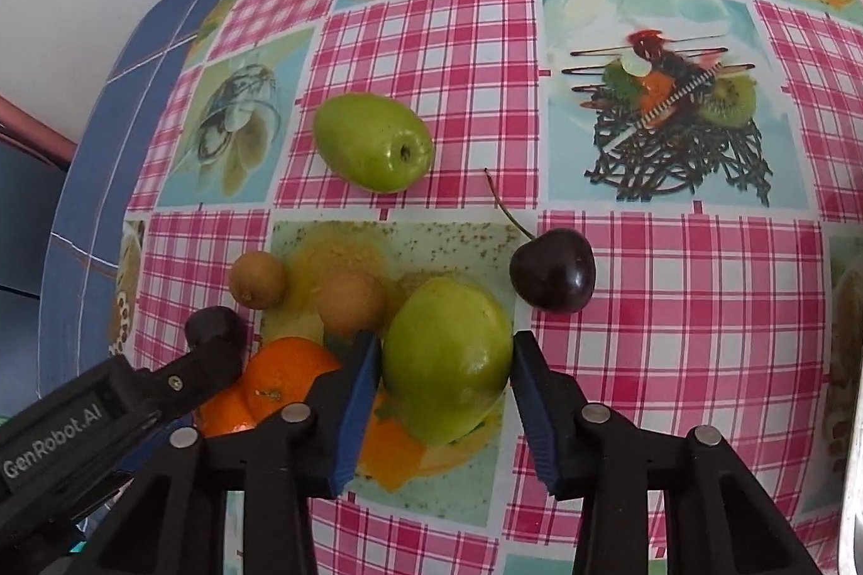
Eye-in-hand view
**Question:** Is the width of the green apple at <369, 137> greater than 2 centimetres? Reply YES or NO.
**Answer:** YES

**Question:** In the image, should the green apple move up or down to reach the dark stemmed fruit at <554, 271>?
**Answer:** down

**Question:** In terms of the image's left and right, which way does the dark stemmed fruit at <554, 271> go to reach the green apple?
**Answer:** left

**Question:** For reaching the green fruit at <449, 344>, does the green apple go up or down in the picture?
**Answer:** down

